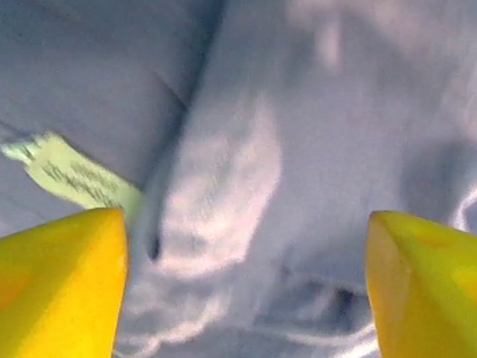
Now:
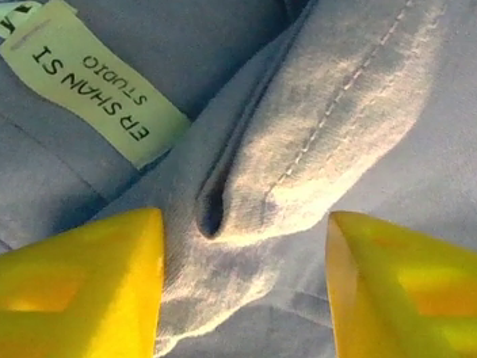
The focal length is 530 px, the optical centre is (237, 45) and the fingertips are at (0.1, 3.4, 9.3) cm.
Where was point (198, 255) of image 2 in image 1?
[155, 278]
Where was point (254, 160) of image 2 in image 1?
[176, 208]
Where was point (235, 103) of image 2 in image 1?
[159, 175]
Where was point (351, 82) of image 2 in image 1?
[223, 149]
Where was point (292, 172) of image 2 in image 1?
[207, 215]
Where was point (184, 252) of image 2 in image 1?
[143, 276]
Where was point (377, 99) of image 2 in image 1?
[248, 157]
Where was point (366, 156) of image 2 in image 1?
[252, 196]
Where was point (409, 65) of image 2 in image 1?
[261, 132]
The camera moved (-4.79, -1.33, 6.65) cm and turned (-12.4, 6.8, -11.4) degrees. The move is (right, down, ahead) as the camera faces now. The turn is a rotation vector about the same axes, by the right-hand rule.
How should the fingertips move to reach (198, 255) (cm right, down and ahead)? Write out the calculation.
In image 1: (155, 278)
Lens distortion: small
With the camera's turn undone = (155, 278) rotated by (12.4, -6.8, 11.4) degrees = (64, 131)
Disparity in x = 64 − 198 = -134 px
Pixels from centre = 64 − 237 = -173 px
Depth = (focal length × move right − pixels from centre × move ahead) / disparity = (530 × (-4.79) − (-173) × 6.65) / (-134) = (-2538.7 − (-1150.45)) / (-134) = -1388.25 / (-134) = 10.4 cm
Right of the camera = (x − centre x) × depth / focal length = (198 − 237) × 10.4 / 530 = -0.8 cm
Down from the camera = (y − centre y) × depth / focal length = (255 − 45) × 10.4 / 530 = 4.1 cm
Offset = (right, down, depth) − fingertips = (-0.8, 4.1, 10.4) − (0.1, 3.4, 9.3) = (-0.9, 0.7, 1.1) cm
Is that point where the fingertips would close? maybe
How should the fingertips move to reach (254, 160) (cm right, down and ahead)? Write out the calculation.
In image 1: (176, 208)
Lens distortion: small
With the camera's turn undone = (176, 208) rotated by (12.4, -6.8, 11.4) degrees = (95, 70)
Disparity in x = 95 − 254 = -159 px
Pixels from centre = 95 − 237 = -142 px
Depth = (focal length × move right − pixels from centre × move ahead) / disparity = (530 × (-4.79) − (-142) × 6.65) / (-159) = (-2538.7 − (-944.3)) / (-159) = -1594.4 / (-159) = 10.0 cm
Right of the camera = (x − centre x) × depth / focal length = (254 − 237) × 10.0 / 530 = 0.3 cm
Down from the camera = (y − centre y) × depth / focal length = (160 − 45) × 10.0 / 530 = 2.2 cm
Offset = (right, down, depth) − fingertips = (0.3, 2.2, 10.0) − (0.1, 3.4, 9.3) = (0.2, -1.2, 0.7) cm
Is that point where the fingertips would close? maybe
